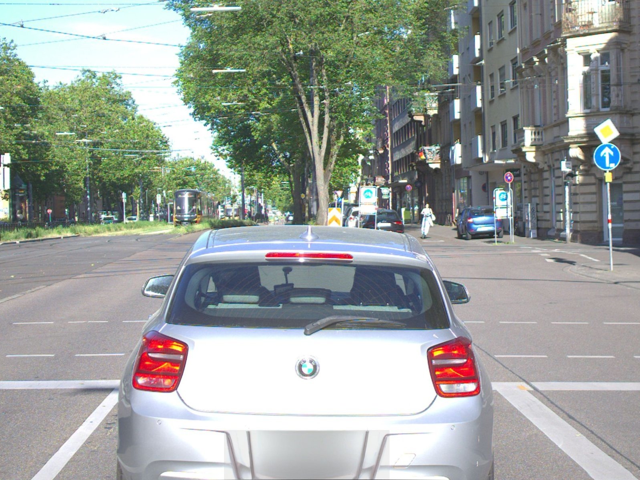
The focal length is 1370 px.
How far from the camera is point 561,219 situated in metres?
58.3

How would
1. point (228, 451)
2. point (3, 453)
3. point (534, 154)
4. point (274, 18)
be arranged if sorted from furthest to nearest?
point (274, 18) > point (534, 154) > point (3, 453) > point (228, 451)

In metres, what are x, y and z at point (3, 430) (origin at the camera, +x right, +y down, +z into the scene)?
(-2.16, 1.29, 9.35)

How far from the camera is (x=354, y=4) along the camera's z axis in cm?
6276

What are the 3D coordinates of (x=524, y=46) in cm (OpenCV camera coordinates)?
(993, -935, 6656)

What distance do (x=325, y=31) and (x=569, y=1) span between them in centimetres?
1497

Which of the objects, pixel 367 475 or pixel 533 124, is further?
pixel 533 124

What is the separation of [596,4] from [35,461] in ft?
150

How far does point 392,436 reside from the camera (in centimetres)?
579

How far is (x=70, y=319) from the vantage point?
1817cm

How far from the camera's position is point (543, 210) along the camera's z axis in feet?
199

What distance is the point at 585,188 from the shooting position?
5237 cm

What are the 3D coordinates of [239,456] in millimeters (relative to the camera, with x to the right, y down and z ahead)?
(-342, 916, 5833)

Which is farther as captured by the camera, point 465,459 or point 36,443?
point 36,443

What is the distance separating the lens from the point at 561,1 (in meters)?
57.6

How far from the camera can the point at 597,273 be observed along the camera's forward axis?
30.6 metres

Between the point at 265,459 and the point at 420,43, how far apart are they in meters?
58.9

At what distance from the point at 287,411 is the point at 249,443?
21.5 inches

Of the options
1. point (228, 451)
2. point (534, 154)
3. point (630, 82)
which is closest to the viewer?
point (228, 451)

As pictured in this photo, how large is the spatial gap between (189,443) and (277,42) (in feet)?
189

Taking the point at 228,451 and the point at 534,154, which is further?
the point at 534,154

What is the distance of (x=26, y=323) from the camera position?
17.7m

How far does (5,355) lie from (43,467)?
6.18 meters
